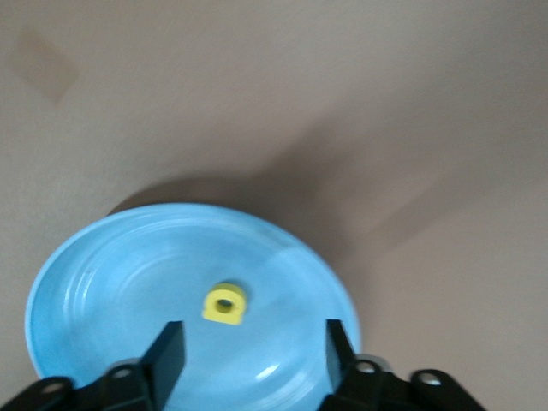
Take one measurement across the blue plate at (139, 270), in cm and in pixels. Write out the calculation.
True span ≈ 18.6 cm
Edge pixels: (27, 307), (352, 307)
Span in the image = 352 − 27 = 325 px
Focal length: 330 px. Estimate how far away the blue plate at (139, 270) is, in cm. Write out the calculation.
Depth = focal length × true span ÷ span in the image = 330 × 18.6 ÷ 325 = 18.9 cm
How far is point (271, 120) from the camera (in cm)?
17.7
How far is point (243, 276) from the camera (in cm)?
20.6
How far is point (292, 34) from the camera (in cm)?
16.2
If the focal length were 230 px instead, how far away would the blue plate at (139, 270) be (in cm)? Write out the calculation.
Depth = focal length × true span ÷ span in the image = 230 × 18.6 ÷ 325 = 13.2 cm
